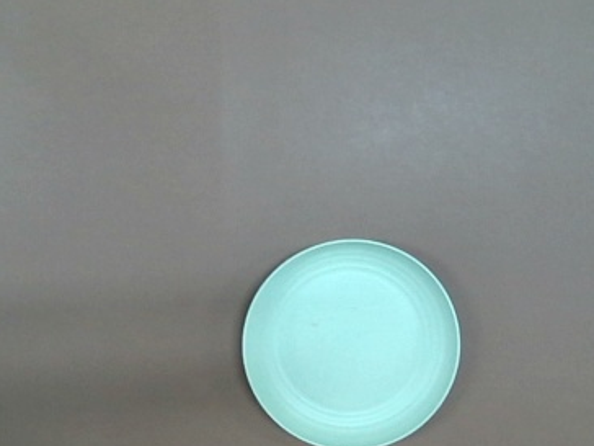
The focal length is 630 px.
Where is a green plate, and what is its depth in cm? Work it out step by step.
Position in the image: (353, 327)
Edge pixels: (243, 345), (459, 345)
Size in the image = 459 - 243 = 216 px
Real size ≈ 22.5 cm
Depth = focal length × real size / size in the image = 630 × 22.5 / 216 = 65.6 cm
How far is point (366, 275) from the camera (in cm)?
66.4
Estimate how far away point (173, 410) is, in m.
0.70
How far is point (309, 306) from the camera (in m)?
0.67
